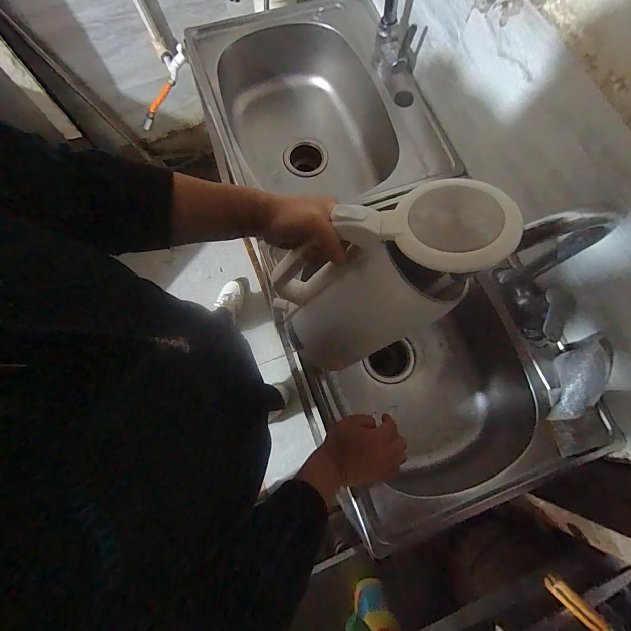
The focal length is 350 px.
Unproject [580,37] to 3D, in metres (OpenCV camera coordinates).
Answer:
(0.312, -0.329, 0.409)

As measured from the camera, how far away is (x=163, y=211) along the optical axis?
13.81 inches

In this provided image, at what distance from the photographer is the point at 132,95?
1.114m

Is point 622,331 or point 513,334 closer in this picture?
point 622,331

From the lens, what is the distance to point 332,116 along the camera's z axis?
85.6 cm

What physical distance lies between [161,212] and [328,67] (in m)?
0.700

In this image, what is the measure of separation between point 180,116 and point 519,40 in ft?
3.705

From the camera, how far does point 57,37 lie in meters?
0.875

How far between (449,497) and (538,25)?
25.51 inches

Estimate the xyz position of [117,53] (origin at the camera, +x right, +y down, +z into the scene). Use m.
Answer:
(-0.584, -0.773, 0.988)

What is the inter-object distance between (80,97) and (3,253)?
0.992 meters

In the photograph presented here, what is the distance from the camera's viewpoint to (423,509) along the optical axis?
0.531 meters

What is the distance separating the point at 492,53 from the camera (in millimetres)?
521

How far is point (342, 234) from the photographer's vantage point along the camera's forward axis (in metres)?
0.376

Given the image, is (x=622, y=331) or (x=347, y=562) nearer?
(x=622, y=331)

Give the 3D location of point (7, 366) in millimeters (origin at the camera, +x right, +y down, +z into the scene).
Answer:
(-324, 53, 364)

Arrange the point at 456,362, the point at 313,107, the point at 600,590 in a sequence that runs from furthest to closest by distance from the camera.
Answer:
the point at 313,107 > the point at 456,362 > the point at 600,590

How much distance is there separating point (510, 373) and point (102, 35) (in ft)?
4.417

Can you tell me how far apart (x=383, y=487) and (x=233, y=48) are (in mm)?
902

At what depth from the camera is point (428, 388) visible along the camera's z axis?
2.506ft

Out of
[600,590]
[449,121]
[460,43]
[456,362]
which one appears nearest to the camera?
[600,590]

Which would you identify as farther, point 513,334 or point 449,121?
point 449,121

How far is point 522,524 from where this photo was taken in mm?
752
